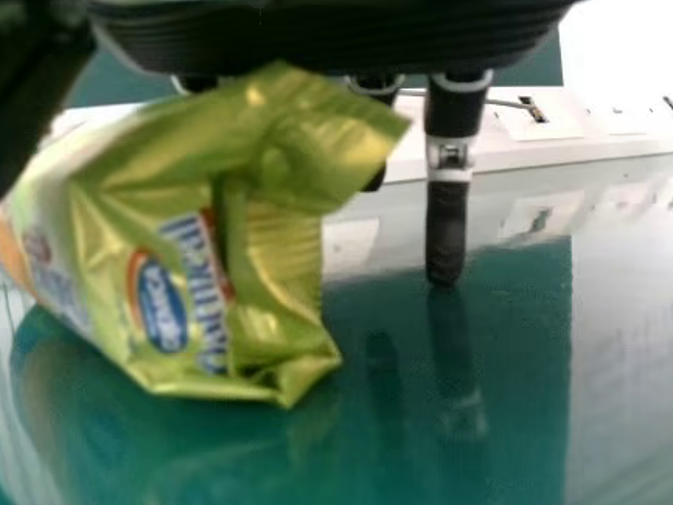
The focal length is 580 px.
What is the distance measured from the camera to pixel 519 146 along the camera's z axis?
1.964 feet

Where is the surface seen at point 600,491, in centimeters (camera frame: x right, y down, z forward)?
(5.2, 4.8, 10.5)

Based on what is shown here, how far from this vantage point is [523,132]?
611 millimetres

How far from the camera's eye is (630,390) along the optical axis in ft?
0.466

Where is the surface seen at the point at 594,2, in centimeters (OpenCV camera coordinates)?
(37.1, -35.4, 74.5)

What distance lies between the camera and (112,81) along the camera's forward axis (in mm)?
530

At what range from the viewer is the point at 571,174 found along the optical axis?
55.6 centimetres

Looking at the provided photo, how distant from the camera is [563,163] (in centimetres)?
63.1

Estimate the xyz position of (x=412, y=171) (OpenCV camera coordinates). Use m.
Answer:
(0.073, -0.077, 0.550)

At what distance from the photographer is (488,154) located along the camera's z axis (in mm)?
584

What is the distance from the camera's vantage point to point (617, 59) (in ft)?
2.541

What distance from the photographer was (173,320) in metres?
0.130
